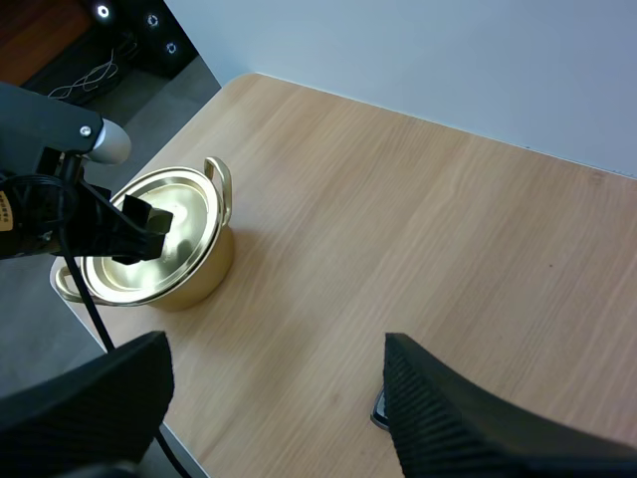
camera-to-pixel (256, 170) distance: 52.4 cm.
camera range to pixel (222, 350): 40.4 cm.
pixel (299, 39) distance from pixel (334, 185): 20.7 cm.
distance camera to pixel (405, 182): 44.1 cm.
camera depth of pixel (570, 222): 36.0 cm.
distance camera to pixel (334, 185): 47.0 cm.
measured depth of pixel (556, 179): 38.7 cm.
